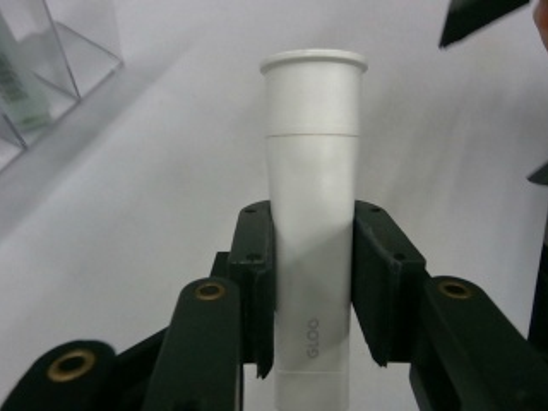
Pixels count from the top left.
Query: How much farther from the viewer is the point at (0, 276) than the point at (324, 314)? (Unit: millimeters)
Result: 94 mm.
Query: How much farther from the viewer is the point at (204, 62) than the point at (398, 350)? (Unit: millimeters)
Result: 189 mm.
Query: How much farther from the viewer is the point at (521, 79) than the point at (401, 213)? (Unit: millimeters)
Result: 86 mm.
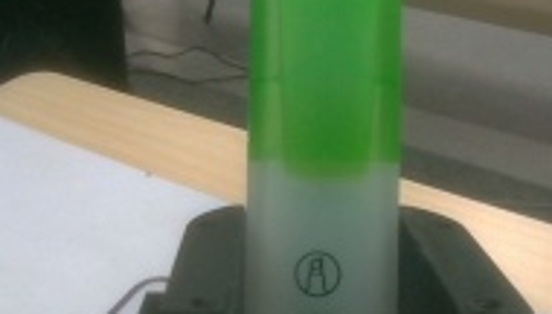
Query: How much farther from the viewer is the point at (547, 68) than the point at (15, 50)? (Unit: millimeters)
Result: 959 mm.
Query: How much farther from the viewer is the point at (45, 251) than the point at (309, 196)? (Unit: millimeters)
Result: 226 mm.
